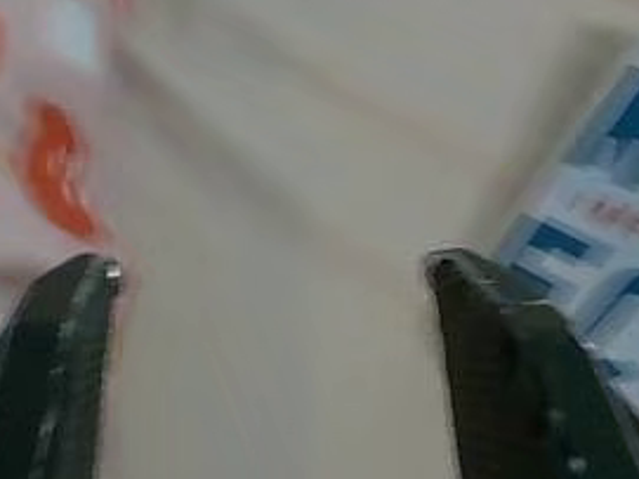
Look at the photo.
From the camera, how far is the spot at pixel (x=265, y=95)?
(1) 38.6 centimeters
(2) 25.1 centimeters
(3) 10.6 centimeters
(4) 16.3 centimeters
1
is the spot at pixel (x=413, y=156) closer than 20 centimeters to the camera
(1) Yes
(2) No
2
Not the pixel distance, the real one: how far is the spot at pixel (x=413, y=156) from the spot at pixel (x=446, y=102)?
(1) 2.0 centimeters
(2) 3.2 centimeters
2
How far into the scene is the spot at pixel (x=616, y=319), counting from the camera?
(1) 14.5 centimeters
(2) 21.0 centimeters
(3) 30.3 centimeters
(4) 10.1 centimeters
3
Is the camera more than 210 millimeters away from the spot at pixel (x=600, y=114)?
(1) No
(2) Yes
2
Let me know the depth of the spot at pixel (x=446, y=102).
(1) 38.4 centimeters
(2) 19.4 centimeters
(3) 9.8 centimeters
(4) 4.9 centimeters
1
